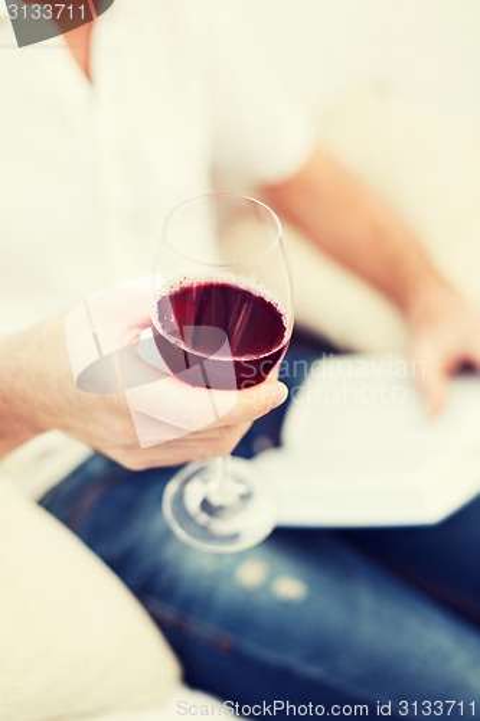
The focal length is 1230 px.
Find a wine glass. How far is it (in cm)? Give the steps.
Location: (221, 349)
Edges: (218, 551), (224, 196)
Size in the image = sqrt((224 - 218)^2 + (551 - 196)^2) = 355 px
True size: about 20.5 cm
Depth = focal length * true size / size in the image = 1230 * 20.5 / 355 = 71.0 cm
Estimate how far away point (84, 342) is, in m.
0.705
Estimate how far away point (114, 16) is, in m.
0.859
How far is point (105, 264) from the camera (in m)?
0.898
